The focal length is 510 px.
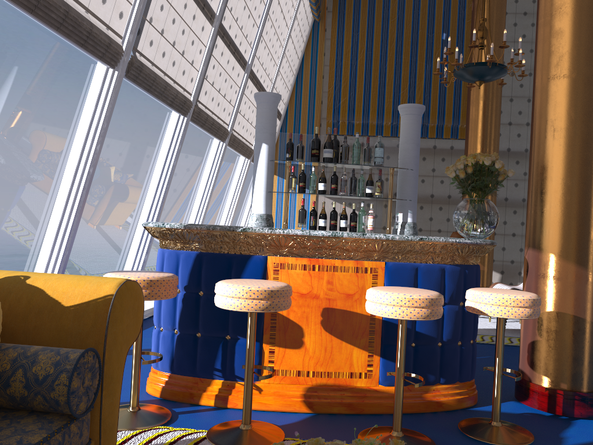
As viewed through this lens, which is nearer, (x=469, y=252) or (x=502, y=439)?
(x=502, y=439)

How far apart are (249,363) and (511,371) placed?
58.9 inches

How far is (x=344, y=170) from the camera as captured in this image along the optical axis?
425 centimetres

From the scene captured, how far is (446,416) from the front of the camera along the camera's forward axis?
10.0 ft

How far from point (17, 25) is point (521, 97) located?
2151cm

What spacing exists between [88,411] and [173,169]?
12.7 ft

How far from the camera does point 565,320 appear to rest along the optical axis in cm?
316

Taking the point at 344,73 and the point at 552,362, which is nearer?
the point at 552,362

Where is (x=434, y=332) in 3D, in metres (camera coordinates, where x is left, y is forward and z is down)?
(-0.77, 3.12, 0.63)

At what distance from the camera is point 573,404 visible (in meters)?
3.12

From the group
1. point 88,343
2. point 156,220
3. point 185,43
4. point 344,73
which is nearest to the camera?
point 88,343

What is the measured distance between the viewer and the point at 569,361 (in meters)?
3.15

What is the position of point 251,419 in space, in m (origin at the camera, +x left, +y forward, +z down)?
(0.31, 2.85, 1.06)

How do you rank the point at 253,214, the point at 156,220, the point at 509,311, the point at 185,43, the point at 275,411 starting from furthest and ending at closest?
1. the point at 156,220
2. the point at 185,43
3. the point at 253,214
4. the point at 275,411
5. the point at 509,311

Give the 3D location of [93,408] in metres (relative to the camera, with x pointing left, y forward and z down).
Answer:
(0.73, 1.76, 0.62)

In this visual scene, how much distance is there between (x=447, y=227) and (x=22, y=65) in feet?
67.3

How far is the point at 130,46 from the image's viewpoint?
378 cm

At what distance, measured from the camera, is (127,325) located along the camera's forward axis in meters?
1.90

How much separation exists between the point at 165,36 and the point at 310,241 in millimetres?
2496

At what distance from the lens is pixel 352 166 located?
4262 millimetres

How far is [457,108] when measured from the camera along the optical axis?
9.29m

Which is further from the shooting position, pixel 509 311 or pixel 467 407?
pixel 467 407

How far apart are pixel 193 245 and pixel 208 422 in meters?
1.00
